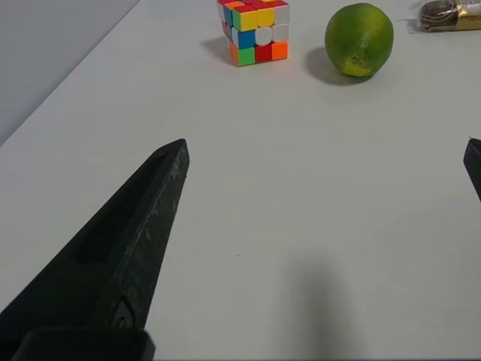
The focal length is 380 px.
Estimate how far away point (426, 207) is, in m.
0.247
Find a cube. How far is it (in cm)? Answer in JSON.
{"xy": [252, 13], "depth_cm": 36.8}
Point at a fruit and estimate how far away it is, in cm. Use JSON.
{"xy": [359, 34], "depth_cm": 33.1}
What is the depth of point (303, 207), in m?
0.250
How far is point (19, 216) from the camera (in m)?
0.247
